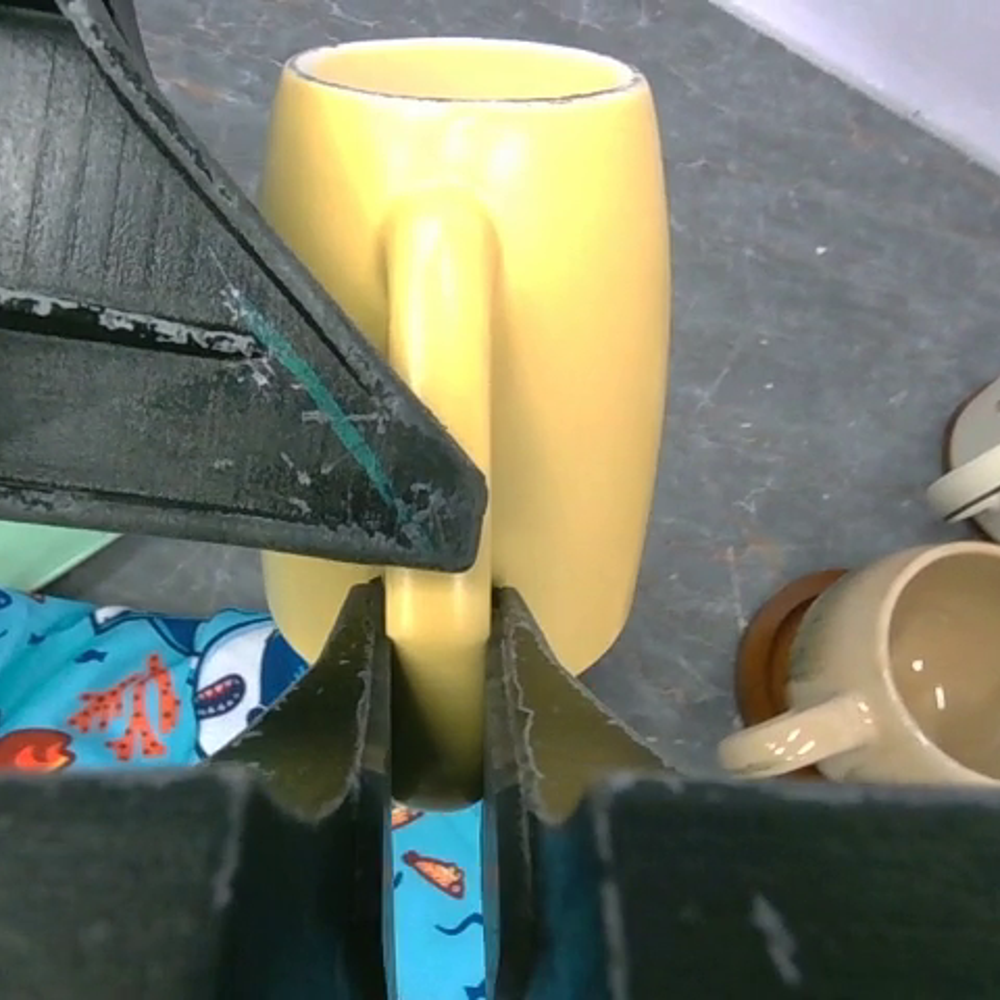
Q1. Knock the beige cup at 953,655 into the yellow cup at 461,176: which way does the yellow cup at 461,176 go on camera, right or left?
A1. Left

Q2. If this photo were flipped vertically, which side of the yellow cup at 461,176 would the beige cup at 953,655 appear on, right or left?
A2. Right

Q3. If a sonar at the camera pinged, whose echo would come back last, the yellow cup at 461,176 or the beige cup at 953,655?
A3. The beige cup

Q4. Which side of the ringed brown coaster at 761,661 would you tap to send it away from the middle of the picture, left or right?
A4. Left

